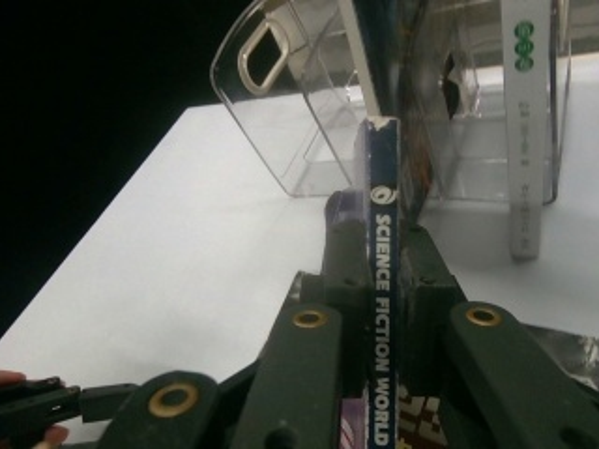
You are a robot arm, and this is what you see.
Operator: Figure out whether the point at (55, 128) or the point at (188, 395) is nearer the camera. Use a full sentence.
Robot: Of the point at (188, 395) and the point at (55, 128), the shallower in depth is the point at (188, 395).
Operator: which is nearer, the point at (255, 274) or the point at (130, 53)
Use a full sentence.
Robot: In this photo, of the point at (255, 274) and the point at (130, 53), the one closer to the camera is the point at (255, 274).
Operator: Depth to the point at (532, 255), please. Use a full sentence.
Robot: The distance between the lens and the point at (532, 255) is 0.252 meters.
Operator: How far is the point at (523, 285) from where the picture was taken? Tell me briefly.
Robot: The depth of the point at (523, 285) is 0.245 meters.
